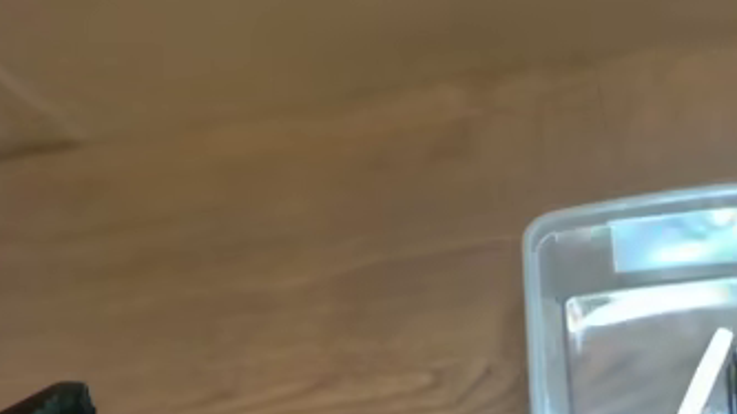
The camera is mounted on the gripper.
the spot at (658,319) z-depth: 45.2 cm.
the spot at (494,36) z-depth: 56.1 cm.
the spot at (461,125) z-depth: 58.3 cm.
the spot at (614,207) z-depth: 39.8 cm.
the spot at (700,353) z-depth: 43.4 cm.
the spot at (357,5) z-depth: 53.9 cm.
